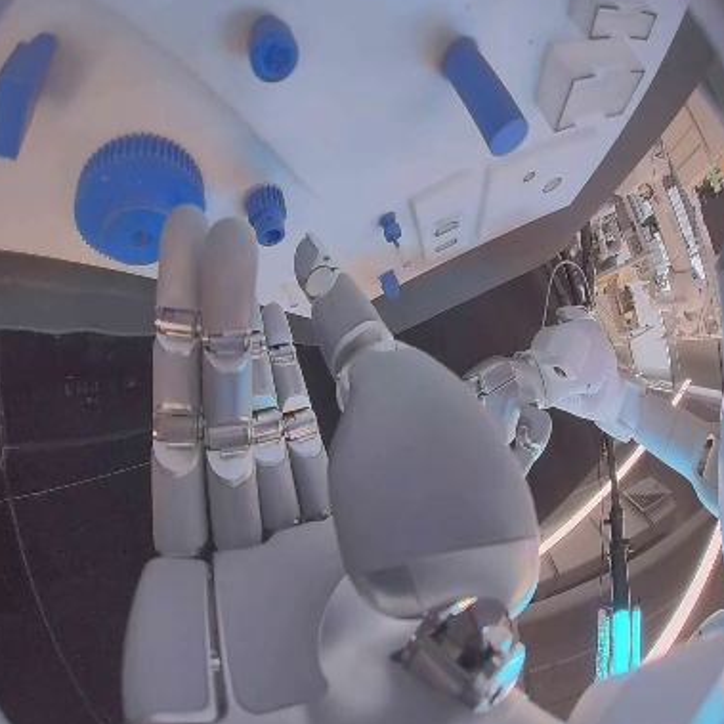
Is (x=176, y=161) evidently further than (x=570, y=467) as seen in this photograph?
No

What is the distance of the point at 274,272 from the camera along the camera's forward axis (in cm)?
19.8

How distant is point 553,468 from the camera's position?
1088 millimetres

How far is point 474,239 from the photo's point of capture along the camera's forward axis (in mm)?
277

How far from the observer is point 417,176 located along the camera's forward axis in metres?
0.156

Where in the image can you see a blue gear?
(128, 197)

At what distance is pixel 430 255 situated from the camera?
267 mm

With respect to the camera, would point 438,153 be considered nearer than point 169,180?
No

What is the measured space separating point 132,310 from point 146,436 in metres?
0.542

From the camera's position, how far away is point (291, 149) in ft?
0.307

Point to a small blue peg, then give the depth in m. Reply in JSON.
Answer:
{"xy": [264, 207], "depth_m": 0.117}

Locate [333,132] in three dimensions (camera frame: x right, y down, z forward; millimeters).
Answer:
(-11, -80, 95)

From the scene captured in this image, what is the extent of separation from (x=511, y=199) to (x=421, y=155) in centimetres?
13.0

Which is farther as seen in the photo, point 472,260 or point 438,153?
point 472,260

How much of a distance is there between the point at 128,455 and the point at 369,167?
0.711 meters

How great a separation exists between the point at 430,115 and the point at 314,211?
0.084 m

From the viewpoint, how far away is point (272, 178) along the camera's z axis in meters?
0.115

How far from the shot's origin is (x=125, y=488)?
41.9 cm

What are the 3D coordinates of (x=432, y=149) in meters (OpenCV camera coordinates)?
(0.044, -0.103, 0.133)
